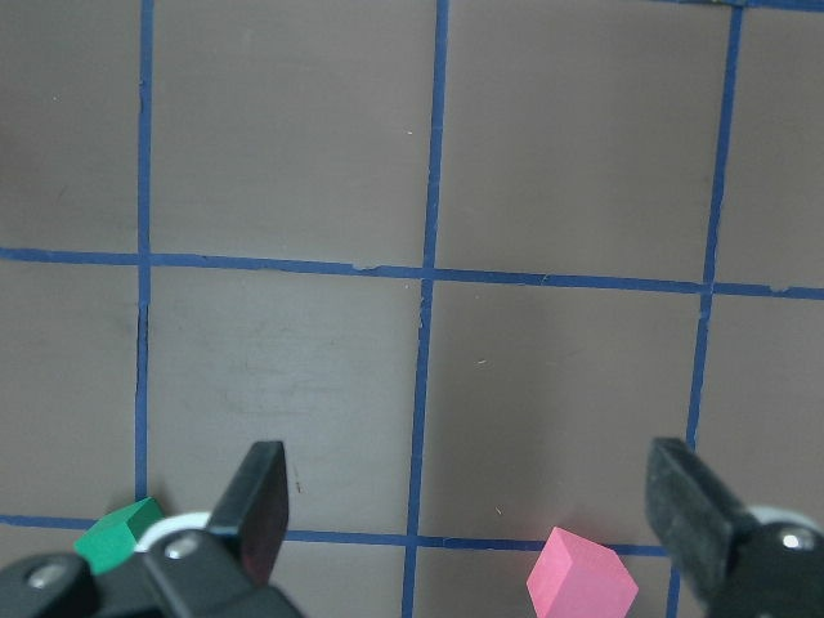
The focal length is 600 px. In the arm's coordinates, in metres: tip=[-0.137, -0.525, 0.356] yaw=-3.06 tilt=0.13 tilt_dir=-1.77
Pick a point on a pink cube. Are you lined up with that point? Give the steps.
Pink cube: at (580, 578)
Going straight down, the gripper lands at: (430, 319)
Offset right in the image ≈ 0.113 m
Offset up in the image ≈ -0.201 m
Image right, in the arm's axes = (cos(yaw), sin(yaw)) = (cos(-3.06), sin(-3.06)) = (-0.997, -0.082)
Image up, in the arm's axes = (-sin(yaw), cos(yaw)) = (0.082, -0.997)
Move = offset right * image right + offset up * image up = 0.113 * (-0.997, -0.082) + (-0.201) * (0.082, -0.997) = (-0.129, 0.191) m
New position = tip + move = (-0.137, -0.525) + (-0.129, 0.191) = (-0.266, -0.334) m
Distance to move = sqrt((-0.129)^2 + 0.191^2) = 0.230 m
Lined up (within 0.02 m)? 0.230 >= 0.02, so no
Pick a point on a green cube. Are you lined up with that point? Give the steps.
Green cube: at (107, 546)
Going straight down, the gripper lands at: (430, 319)
Offset right in the image ≈ -0.257 m
Offset up in the image ≈ -0.171 m
Image right, in the arm's axes = (cos(yaw), sin(yaw)) = (cos(-3.06), sin(-3.06)) = (-0.997, -0.082)
Image up, in the arm's axes = (-sin(yaw), cos(yaw)) = (0.082, -0.997)
Move = offset right * image right + offset up * image up = -0.257 * (-0.997, -0.082) + (-0.171) * (0.082, -0.997) = (0.242, 0.192) m
New position = tip + move = (-0.137, -0.525) + (0.242, 0.192) = (0.105, -0.333) m
Distance to move = sqrt(0.242^2 + 0.192^2) = 0.309 m
Lined up (within 0.02 m)? 0.309 >= 0.02, so no
